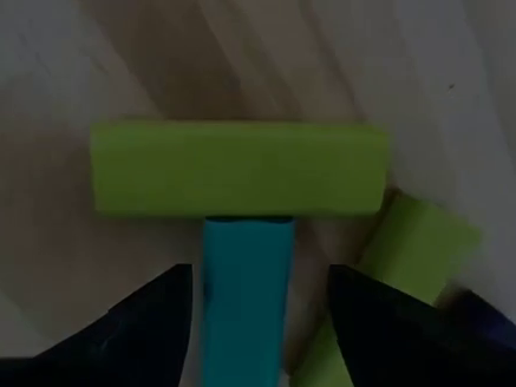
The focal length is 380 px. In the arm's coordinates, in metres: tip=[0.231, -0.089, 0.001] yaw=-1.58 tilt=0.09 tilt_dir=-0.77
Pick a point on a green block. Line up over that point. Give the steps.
Green block: at (240, 169)
Spot straight below the gripper: (261, 280)
Offset right in the image ≈ -0.006 m
Offset up in the image ≈ 0.033 m
Image right, in the arm's axes = (cos(yaw), sin(yaw)) = (cos(-1.58), sin(-1.58)) = (-0.009, -1.000)
Image up, in the arm's axes = (-sin(yaw), cos(yaw)) = (1.000, -0.009)
Move = offset right × image right + offset up × image up = -0.006 × (-0.009, -1.000) + 0.033 × (1.000, -0.009) = (0.033, 0.006) m
Target = tip + move = (0.231, -0.089) + (0.033, 0.006) = (0.264, -0.083) m
Distance to move = √(0.033² + 0.006²) = 0.034 m
Lined up to begin with (within 0.02 m)? 0.034 ≥ 0.02, so no
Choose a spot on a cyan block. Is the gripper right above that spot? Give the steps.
Cyan block: at (247, 309)
Spot straight below the gripper: (261, 280)
Offset right in the image ≈ -0.004 m
Offset up in the image ≈ -0.008 m
Image right, in the arm's axes = (cos(yaw), sin(yaw)) = (cos(-1.58), sin(-1.58)) = (-0.009, -1.000)
Image up, in the arm's axes = (-sin(yaw), cos(yaw)) = (1.000, -0.009)
Move = offset right × image right + offset up × image up = -0.004 × (-0.009, -1.000) + (-0.008) × (1.000, -0.009) = (-0.008, 0.004) m
Target = tip + move = (0.231, -0.089) + (-0.008, 0.004) = (0.223, -0.085) m
Distance to move = √((-0.008)² + 0.004²) = 0.009 m
Lined up (within 0.02 m)? 0.009 < 0.02, so yes
